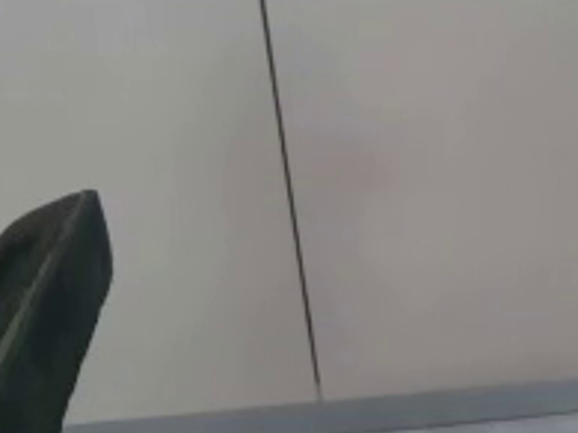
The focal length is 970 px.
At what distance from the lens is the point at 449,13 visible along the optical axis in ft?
2.061

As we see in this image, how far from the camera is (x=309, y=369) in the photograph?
0.835 m

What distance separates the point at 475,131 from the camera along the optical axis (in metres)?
0.684

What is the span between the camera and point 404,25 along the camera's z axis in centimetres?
63.3

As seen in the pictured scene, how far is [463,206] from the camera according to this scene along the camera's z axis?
726 millimetres

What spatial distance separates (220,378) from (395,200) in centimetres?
23.7

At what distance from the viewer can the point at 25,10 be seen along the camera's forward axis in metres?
0.625

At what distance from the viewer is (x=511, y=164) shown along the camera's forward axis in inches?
27.64

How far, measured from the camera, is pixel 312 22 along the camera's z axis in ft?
2.080

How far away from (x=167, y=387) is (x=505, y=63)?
1.323ft

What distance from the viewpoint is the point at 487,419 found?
36.94 inches

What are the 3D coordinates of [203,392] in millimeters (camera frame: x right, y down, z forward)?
(-72, 155, 847)

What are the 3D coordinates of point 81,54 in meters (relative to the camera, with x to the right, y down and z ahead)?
(-0.131, -0.103, 0.644)

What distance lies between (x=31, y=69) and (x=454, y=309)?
378mm

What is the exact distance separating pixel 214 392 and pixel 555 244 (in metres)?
0.322

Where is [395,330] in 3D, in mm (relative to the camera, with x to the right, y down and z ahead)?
(93, 98, 809)
